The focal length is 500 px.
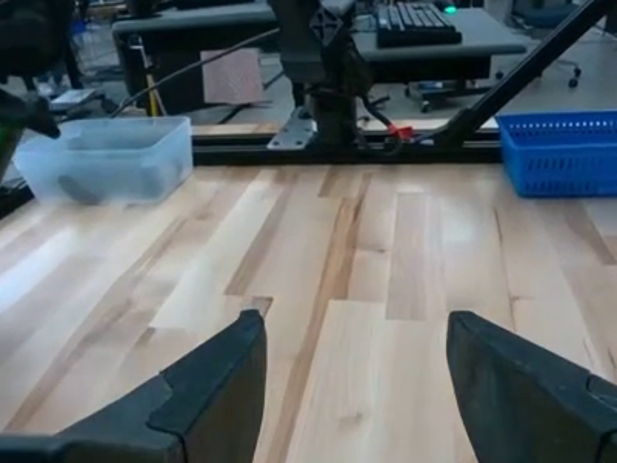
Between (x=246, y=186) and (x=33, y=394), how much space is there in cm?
33.0

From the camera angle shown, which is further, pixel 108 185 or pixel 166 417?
pixel 108 185

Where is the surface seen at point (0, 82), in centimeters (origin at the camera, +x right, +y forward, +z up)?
(-18.8, 30.7, 9.1)

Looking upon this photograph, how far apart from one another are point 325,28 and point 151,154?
233 millimetres

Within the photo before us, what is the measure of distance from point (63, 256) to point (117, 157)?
0.127 m

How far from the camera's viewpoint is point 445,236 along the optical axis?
44.7cm

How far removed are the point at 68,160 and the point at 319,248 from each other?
314mm

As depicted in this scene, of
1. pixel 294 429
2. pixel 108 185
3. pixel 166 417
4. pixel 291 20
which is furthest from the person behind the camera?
pixel 108 185

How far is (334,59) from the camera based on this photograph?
22.20 inches

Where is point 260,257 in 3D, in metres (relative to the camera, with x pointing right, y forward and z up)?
(-0.042, 0.443, -0.023)

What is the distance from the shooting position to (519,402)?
75mm

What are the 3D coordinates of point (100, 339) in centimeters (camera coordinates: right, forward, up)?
(-15.1, 36.2, -7.9)

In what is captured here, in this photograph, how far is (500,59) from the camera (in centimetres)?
91.1

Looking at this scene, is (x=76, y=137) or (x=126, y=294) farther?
(x=76, y=137)

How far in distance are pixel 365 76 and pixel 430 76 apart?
1.237 ft

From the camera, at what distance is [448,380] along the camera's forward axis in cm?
29.7

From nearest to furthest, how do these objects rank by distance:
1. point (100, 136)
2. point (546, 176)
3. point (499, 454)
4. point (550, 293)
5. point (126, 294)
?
point (499, 454), point (550, 293), point (126, 294), point (546, 176), point (100, 136)

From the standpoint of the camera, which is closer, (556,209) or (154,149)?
(556,209)

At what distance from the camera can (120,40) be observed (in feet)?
3.391

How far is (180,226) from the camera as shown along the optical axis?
1.673ft

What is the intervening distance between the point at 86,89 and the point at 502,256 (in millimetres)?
4652

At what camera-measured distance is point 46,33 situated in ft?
0.996

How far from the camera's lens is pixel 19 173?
635 millimetres
